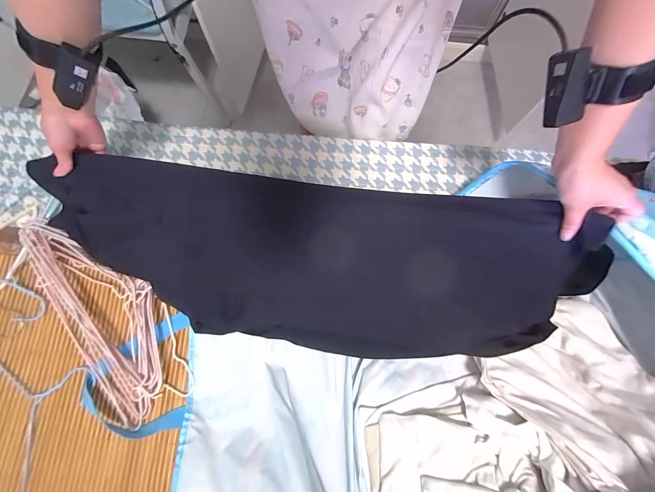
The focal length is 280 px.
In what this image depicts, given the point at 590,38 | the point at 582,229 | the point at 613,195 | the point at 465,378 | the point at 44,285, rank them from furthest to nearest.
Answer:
the point at 44,285, the point at 465,378, the point at 582,229, the point at 613,195, the point at 590,38

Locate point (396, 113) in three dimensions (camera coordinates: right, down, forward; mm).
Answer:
(143, -272, 573)

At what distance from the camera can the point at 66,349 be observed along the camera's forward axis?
50.7 centimetres

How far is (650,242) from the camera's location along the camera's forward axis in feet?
1.224

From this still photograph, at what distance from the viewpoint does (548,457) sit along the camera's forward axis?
0.354 metres

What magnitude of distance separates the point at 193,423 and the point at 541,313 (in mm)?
592

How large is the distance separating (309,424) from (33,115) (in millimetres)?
852

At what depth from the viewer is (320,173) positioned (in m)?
0.576

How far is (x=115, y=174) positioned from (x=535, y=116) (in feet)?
4.552

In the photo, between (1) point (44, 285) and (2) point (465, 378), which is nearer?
(2) point (465, 378)

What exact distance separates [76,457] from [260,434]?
323 millimetres

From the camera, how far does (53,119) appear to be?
0.395 meters

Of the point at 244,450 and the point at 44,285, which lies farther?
the point at 44,285

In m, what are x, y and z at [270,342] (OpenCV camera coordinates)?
(-0.099, 0.169, 0.489)

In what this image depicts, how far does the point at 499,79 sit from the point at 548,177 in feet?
3.129

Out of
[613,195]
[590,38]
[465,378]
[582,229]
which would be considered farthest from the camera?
[465,378]

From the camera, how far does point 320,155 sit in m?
0.583

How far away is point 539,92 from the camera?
0.933m

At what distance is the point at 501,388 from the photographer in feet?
1.324

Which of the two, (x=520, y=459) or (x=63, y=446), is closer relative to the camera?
(x=520, y=459)

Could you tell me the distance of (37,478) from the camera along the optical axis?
0.454 meters

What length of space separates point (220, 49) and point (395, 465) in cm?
108.6

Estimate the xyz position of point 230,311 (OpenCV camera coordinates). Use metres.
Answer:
(-0.172, 0.115, 0.493)
